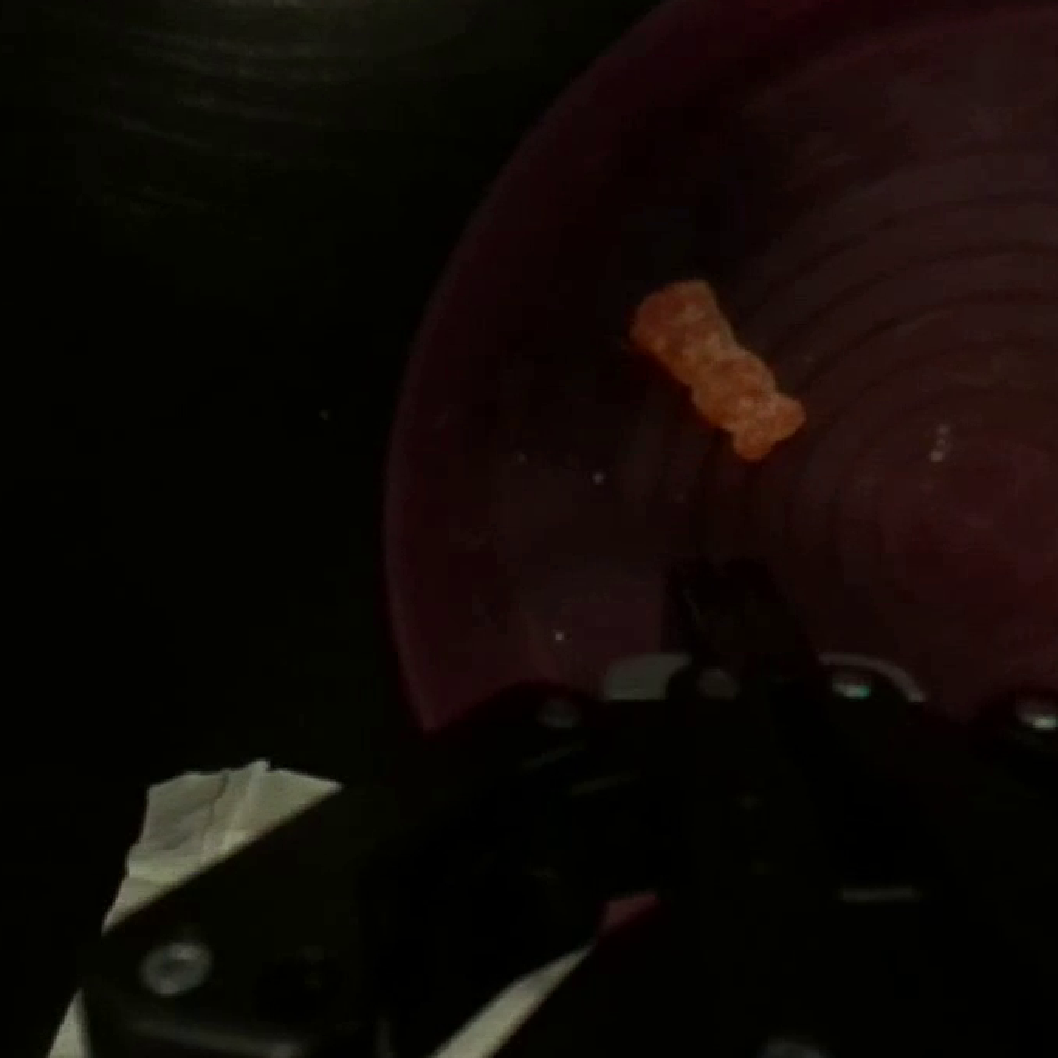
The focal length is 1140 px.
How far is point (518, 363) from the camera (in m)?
0.183
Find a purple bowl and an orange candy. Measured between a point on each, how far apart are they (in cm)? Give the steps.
Purple bowl: at (1055, 270), depth ≈ 17.1 cm
Orange candy: at (719, 369), depth ≈ 17.7 cm
Gap in the image plane ≈ 5.1 cm
Depth gap = 17.7 − 17.1 = 0.6 cm
Total distance = √(gap in the image plane² + depth gap²) = √(5.1² + 0.6²) = 5.1 cm
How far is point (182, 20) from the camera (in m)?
0.171
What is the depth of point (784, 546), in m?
0.190
